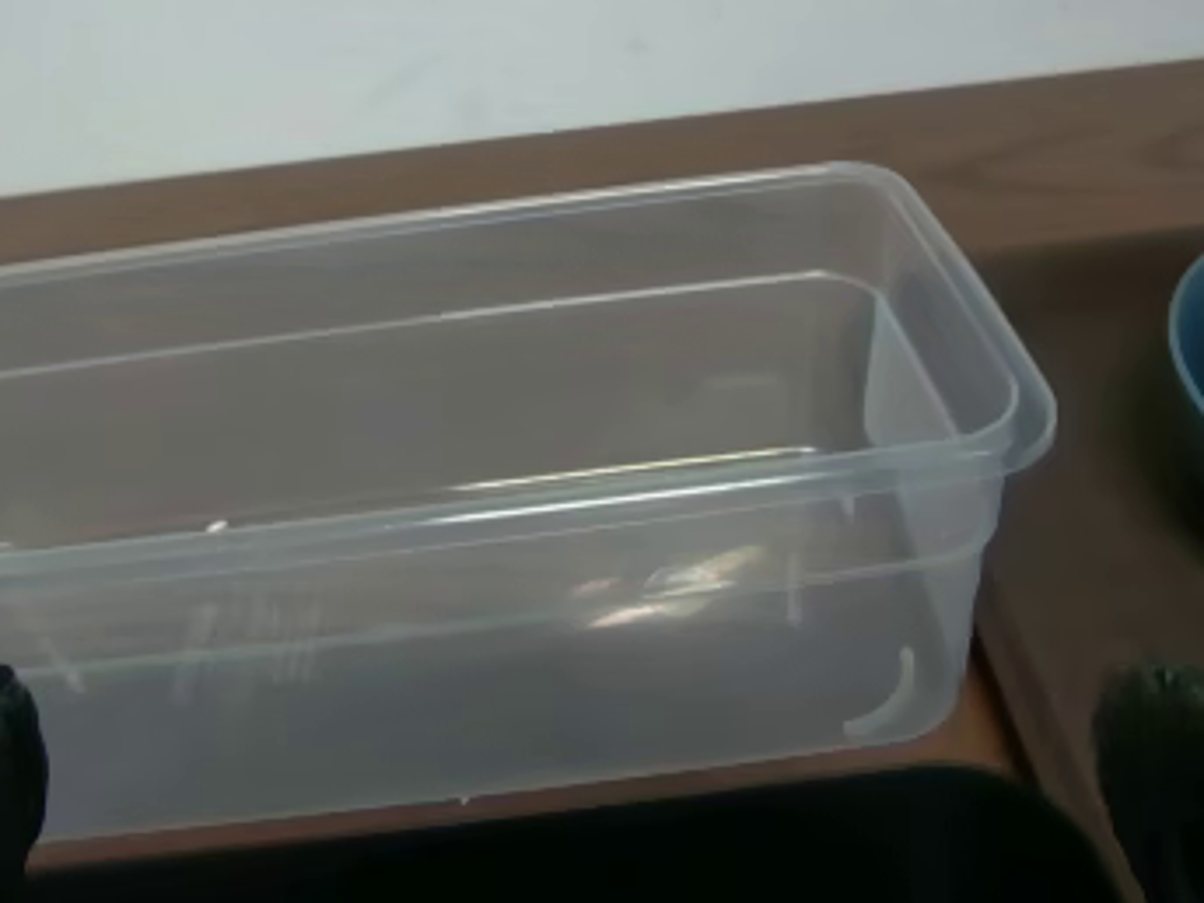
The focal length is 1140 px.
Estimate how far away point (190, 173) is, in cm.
62.4
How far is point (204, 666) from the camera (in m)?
0.242
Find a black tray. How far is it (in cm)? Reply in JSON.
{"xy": [908, 855], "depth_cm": 23.1}
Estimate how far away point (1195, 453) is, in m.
0.299
